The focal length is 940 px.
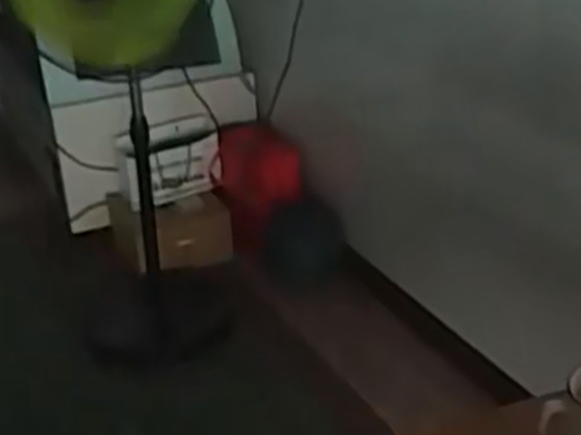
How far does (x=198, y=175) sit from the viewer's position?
289.9 cm

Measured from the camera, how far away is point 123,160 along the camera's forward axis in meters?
2.77

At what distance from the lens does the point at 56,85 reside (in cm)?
280.8

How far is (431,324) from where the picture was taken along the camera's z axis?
2.66 meters

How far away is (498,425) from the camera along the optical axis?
1.04 meters

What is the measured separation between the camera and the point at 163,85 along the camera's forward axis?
2901 mm

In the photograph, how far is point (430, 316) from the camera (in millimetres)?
2647
